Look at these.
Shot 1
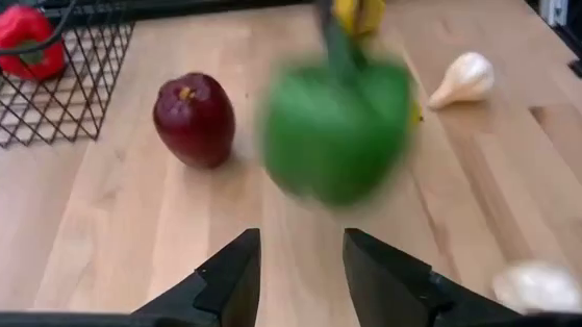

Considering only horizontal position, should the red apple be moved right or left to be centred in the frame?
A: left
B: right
B

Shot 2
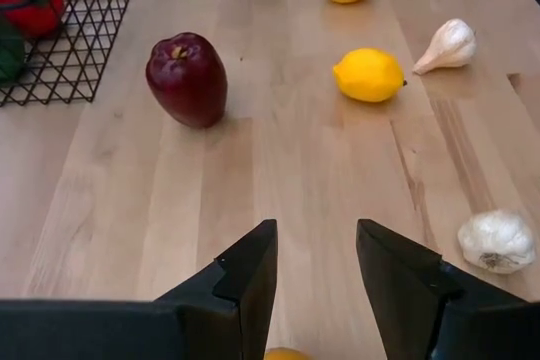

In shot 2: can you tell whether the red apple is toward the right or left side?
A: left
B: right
A

